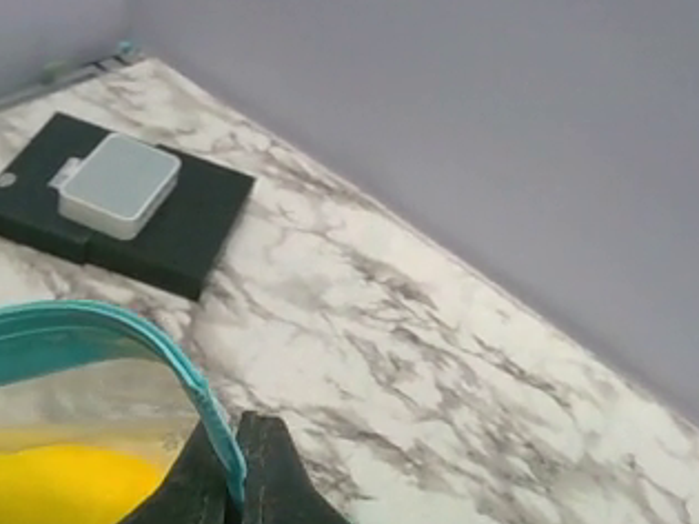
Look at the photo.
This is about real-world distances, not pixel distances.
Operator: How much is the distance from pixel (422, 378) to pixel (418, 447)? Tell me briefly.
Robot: Roughly 73 millimetres in a straight line.
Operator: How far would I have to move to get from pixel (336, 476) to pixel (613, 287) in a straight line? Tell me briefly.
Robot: They're about 318 millimetres apart.
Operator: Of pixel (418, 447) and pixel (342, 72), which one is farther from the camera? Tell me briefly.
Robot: That would be pixel (342, 72).
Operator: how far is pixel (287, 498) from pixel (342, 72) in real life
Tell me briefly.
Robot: My estimate is 790 millimetres.
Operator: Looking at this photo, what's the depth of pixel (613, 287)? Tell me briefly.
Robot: About 786 millimetres.
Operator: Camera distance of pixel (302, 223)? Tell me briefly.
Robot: 835 millimetres from the camera.
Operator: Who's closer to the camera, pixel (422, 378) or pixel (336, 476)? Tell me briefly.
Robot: That's pixel (336, 476).
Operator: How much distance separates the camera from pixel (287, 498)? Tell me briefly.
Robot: Somewhere near 101 millimetres.
